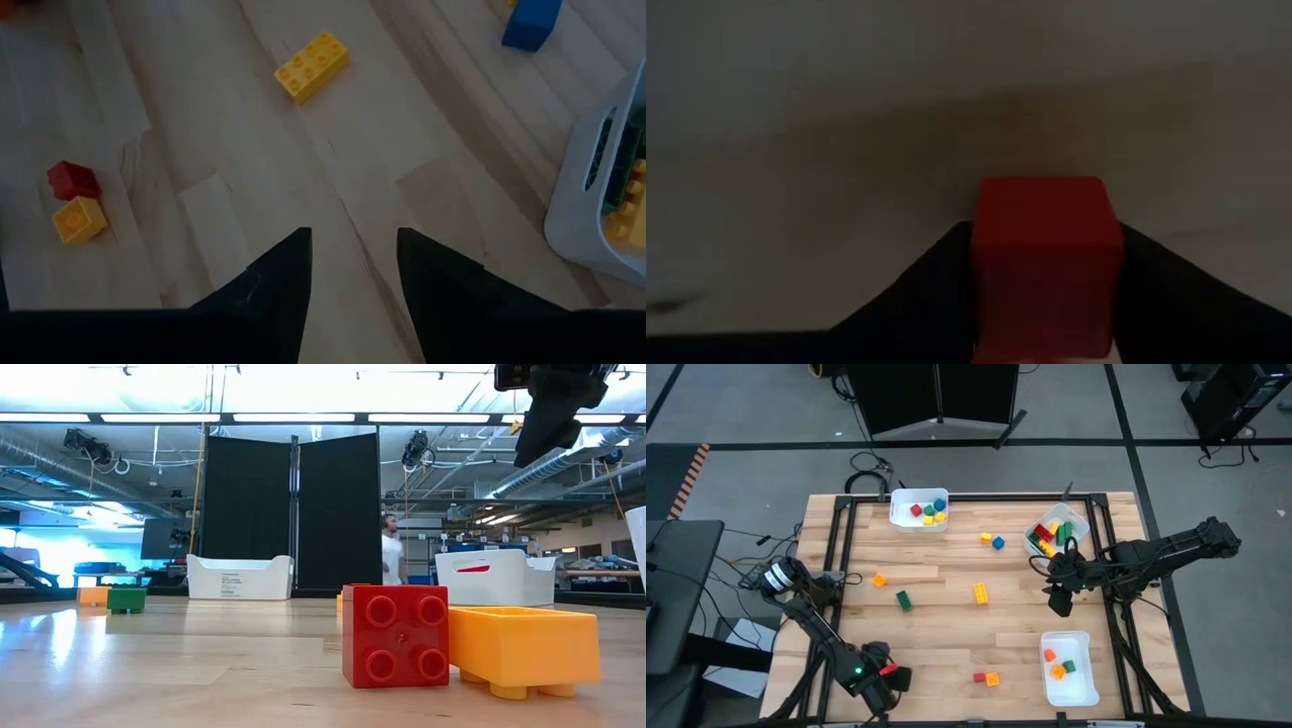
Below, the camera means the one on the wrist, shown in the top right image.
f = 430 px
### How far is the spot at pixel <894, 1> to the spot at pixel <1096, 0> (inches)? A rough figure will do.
~2 inches

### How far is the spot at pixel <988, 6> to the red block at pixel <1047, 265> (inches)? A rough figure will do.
~2 inches

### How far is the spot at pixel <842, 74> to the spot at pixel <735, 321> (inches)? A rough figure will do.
~3 inches

